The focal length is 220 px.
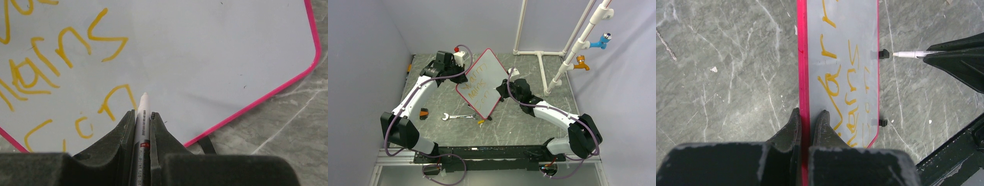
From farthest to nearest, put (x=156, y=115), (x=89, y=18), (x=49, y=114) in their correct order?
(x=49, y=114), (x=89, y=18), (x=156, y=115)

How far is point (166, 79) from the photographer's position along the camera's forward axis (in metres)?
0.230

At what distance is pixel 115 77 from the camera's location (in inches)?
8.66

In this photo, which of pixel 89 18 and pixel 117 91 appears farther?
pixel 117 91

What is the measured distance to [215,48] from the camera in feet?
0.741

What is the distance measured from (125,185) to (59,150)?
0.629ft

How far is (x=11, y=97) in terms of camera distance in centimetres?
20.9

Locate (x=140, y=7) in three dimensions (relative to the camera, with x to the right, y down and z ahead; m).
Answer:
(-0.022, -0.080, 0.201)

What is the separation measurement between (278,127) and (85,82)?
236mm

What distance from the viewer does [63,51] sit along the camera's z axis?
203mm

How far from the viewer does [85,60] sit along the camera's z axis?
0.689 feet

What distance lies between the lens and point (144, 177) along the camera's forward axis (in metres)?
0.085

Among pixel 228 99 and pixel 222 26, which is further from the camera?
pixel 228 99

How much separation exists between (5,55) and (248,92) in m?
0.255

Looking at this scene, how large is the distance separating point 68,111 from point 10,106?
58 mm

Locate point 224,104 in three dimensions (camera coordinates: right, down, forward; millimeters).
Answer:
(69, 13, 257)

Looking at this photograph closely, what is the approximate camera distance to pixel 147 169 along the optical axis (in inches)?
3.48

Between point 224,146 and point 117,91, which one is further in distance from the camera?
point 224,146

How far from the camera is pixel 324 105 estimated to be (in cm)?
27.2

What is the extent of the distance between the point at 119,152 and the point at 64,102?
16.6 cm

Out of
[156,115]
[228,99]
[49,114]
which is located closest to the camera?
[156,115]

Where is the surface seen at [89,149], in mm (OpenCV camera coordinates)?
(-29, 22, 83)

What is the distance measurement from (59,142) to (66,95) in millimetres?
58
